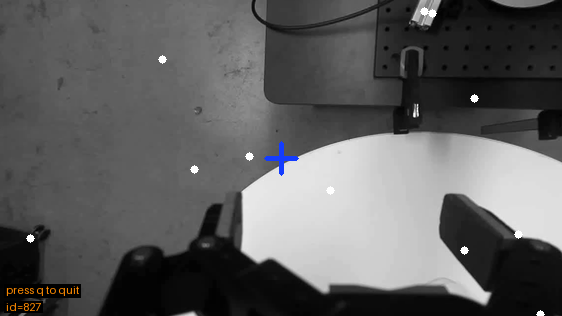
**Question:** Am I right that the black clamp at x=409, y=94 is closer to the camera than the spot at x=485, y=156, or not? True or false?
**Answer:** True

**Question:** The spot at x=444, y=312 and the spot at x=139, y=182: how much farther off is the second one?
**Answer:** 5.1 feet

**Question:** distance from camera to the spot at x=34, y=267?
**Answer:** 5.8 feet

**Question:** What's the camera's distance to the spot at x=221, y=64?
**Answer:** 5.1 feet

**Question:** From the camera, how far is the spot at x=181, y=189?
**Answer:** 5.3 feet

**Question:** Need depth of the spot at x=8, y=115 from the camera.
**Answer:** 5.8 feet

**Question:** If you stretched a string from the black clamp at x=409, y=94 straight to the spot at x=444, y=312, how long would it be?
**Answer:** 1.5 feet

